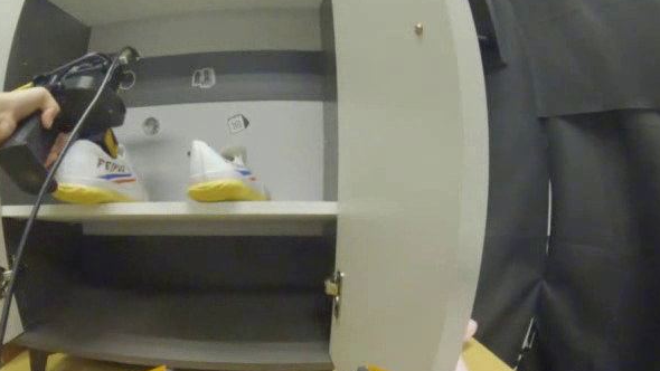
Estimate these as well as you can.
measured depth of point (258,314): 499mm
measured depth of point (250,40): 654mm
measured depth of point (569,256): 872mm
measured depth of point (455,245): 154mm
